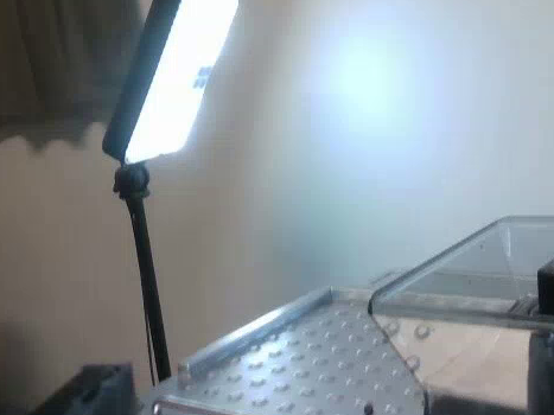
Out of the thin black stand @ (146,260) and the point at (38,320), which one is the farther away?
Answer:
It would be the point at (38,320).
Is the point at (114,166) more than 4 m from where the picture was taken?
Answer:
no
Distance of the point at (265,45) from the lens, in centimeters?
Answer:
Estimated at 150.0 cm.
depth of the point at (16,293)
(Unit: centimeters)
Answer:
Maybe 246.6 cm.
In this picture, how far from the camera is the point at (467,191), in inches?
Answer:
It's 48.7 in away.
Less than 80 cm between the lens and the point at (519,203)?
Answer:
no
